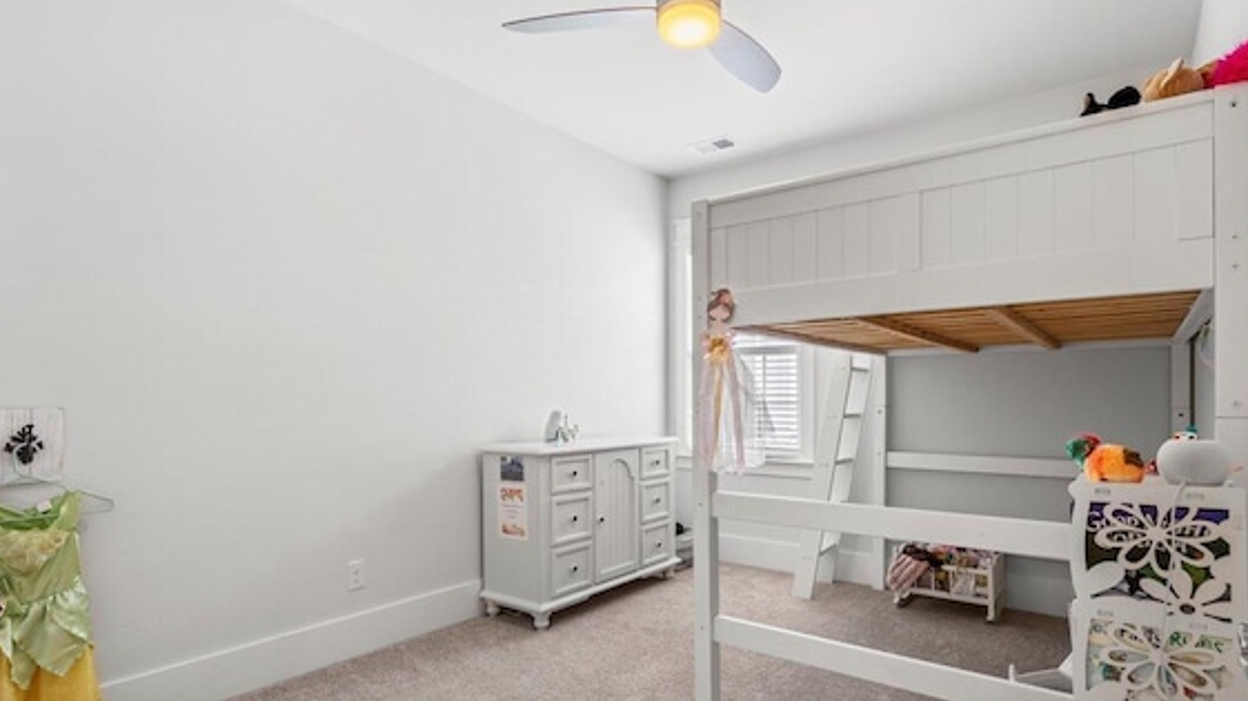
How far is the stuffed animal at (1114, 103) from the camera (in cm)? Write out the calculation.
Edge pixels: (1082, 106), (1141, 93)
Actual size ≈ 13.8 cm
Size in the image = √((1141 − 1082)² + (106 − 93)²) = 60 px
Focal length ≈ 660 px
Depth = focal length × actual size / size in the image = 660 × 13.8 / 60 = 151.8 cm
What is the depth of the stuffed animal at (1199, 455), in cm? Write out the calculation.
Edge pixels: (1154, 463), (1234, 463)
Actual size ≈ 15.2 cm
Size in the image = 1234 − 1154 = 80 px
Depth = focal length × actual size / size in the image = 660 × 15.2 / 80 = 125.4 cm
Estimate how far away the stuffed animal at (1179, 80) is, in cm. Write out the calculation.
Edge pixels: (1142, 87), (1209, 73)
Actual size ≈ 14.8 cm
Size in the image = √((1209 − 1142)² + (87 − 73)²) = 68 px
Depth = focal length × actual size / size in the image = 660 × 14.8 / 68 = 143.6 cm
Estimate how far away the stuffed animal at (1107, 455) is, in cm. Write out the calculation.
Edge pixels: (1065, 444), (1147, 475)
Actual size ≈ 18.1 cm
Size in the image = √((1147 − 1065)² + (475 − 444)²) = 88 px
Depth = focal length × actual size / size in the image = 660 × 18.1 / 88 = 135.8 cm
